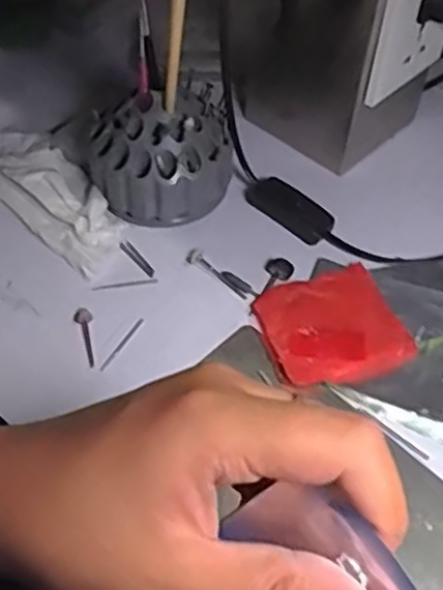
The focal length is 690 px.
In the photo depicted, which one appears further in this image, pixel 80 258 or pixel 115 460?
pixel 80 258

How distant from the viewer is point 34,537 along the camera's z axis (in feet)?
0.739

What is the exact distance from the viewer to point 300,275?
0.467m

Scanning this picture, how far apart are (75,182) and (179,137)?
9.8cm

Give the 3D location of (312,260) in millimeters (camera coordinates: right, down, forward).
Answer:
(61, -24, 477)

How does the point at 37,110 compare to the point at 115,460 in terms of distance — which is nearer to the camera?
the point at 115,460

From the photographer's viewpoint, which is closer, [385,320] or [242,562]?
[242,562]

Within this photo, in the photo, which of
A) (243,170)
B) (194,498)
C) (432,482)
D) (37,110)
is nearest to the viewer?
(194,498)

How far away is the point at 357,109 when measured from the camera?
0.479 meters

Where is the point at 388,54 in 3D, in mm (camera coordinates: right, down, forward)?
(110, -159, 453)

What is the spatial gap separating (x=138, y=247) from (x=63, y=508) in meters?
0.263

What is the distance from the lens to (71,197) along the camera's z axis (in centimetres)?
48.7

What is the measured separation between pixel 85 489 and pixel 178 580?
39mm

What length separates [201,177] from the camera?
462 mm

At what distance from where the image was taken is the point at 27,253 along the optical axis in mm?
466

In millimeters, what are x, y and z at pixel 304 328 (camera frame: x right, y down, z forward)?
(50, 20, 434)

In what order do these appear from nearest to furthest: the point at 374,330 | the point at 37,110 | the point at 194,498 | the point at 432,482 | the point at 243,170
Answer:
the point at 194,498, the point at 432,482, the point at 374,330, the point at 243,170, the point at 37,110

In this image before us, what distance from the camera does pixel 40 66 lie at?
1.998 feet

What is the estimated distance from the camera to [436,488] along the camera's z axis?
0.388 metres

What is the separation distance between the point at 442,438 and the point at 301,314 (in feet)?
0.344

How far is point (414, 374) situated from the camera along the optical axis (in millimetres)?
421

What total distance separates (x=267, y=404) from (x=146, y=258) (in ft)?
0.847

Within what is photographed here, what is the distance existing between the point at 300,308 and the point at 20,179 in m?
0.226
